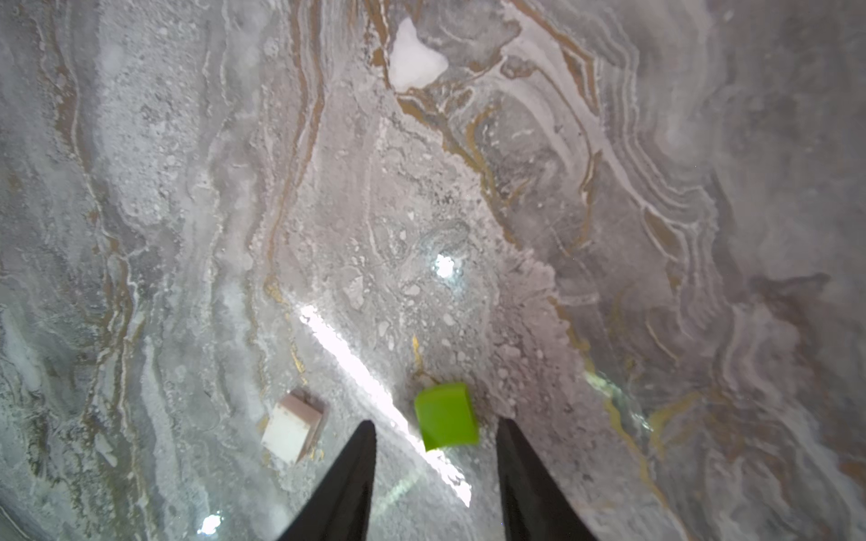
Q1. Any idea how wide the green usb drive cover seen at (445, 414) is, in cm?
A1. 1.9 centimetres.

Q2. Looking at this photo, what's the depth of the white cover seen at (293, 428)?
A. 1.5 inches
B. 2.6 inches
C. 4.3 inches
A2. C.

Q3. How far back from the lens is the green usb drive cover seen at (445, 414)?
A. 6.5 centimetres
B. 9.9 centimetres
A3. B.

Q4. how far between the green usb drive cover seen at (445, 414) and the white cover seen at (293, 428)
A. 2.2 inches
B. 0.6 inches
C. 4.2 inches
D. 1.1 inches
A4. A.

